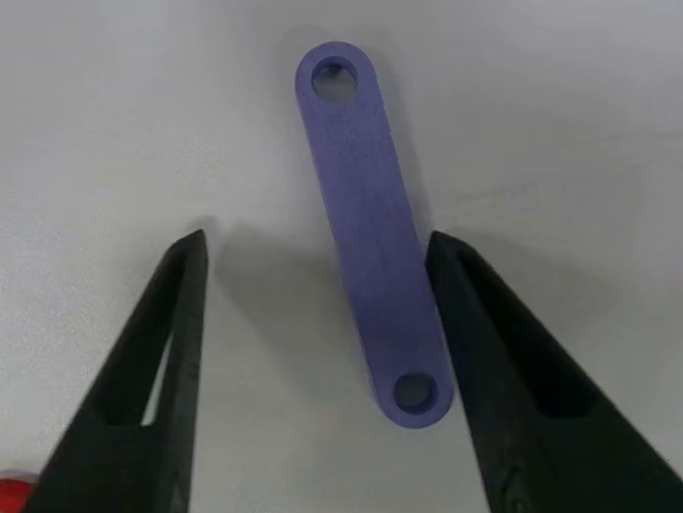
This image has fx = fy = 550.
The width across the flat purple holed strip works out to 0.7 inches.
Along its longest axis, the flat purple holed strip measures 3.5 inches.
